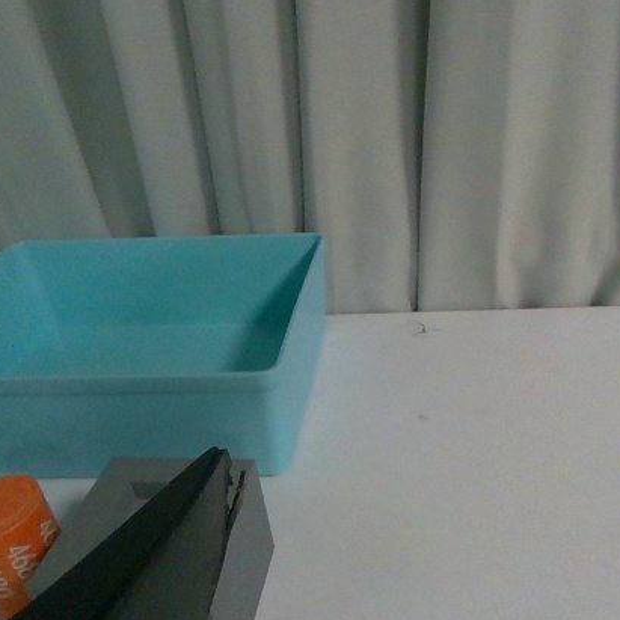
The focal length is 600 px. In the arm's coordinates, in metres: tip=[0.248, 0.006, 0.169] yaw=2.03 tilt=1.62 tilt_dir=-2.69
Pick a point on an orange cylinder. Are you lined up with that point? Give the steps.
Orange cylinder: at (2, 539)
Where the gripper would land if lowered straight down: below the picture
Gap right in the picture ≈ -0.227 m
Gap up in the picture ≈ 0.149 m
Picture right, in the arm's axes = (cos(yaw), sin(yaw)) = (cos(2.03), sin(2.03)) = (-0.443, 0.896)
Picture up, in the arm's axes = (-sin(yaw), cos(yaw)) = (-0.896, -0.443)
Move = gap right × picture right + gap up × picture up = -0.227 × (-0.443, 0.896) + 0.149 × (-0.896, -0.443) = (-0.033, -0.269) m
Target = tip + move = (0.248, 0.006) + (-0.033, -0.269) = (0.215, -0.263) m
Distance to move = √((-0.033)² + (-0.269)²) = 0.271 m
Lined up (within 0.02 m)? 0.271 ≥ 0.02, so no
